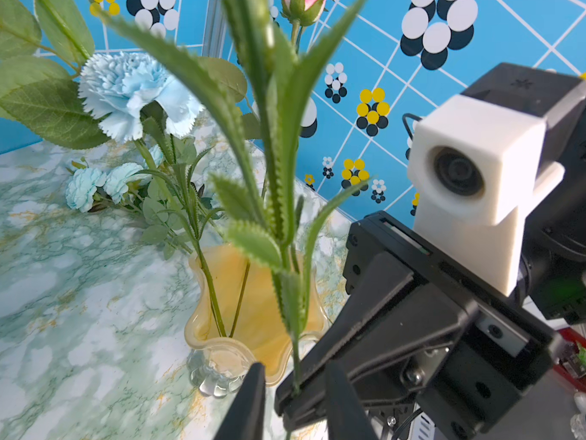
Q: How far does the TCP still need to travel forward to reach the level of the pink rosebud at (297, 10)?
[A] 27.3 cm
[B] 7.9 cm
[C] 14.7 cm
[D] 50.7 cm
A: [A]
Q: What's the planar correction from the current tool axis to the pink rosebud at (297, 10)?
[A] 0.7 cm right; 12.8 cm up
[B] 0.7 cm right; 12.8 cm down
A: [A]
